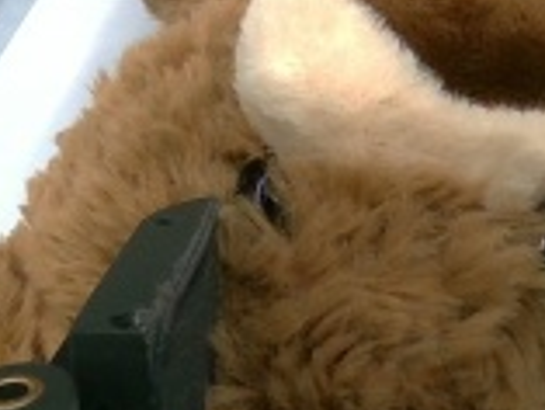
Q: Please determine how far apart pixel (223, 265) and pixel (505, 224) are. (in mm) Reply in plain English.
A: 33 mm or so.
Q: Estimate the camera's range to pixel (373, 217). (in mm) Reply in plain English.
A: Looks like 86 mm.
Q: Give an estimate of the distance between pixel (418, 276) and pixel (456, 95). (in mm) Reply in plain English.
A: Roughly 21 mm.
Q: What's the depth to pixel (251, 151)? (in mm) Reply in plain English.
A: Roughly 96 mm from the viewpoint.
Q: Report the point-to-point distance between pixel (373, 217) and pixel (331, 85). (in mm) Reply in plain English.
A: 16 mm or so.
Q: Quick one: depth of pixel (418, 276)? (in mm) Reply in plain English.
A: Estimated at 84 mm.
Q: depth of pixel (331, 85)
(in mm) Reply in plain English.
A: The camera is 84 mm from pixel (331, 85).
